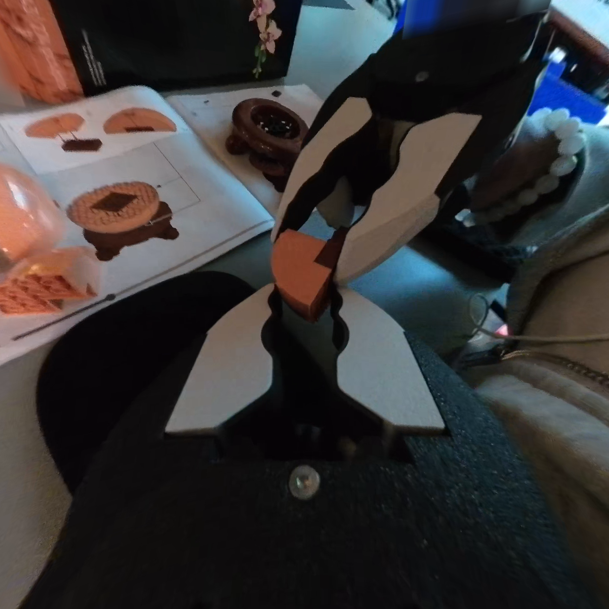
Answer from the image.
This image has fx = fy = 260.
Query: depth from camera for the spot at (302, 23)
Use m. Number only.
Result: 0.431
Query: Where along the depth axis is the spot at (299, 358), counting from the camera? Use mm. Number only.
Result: 164
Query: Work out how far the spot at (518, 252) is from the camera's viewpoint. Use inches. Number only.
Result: 11.1
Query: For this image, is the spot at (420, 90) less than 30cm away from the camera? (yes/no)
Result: yes
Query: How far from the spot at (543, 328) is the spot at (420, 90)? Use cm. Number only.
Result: 14.6
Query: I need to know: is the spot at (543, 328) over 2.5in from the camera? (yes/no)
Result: yes
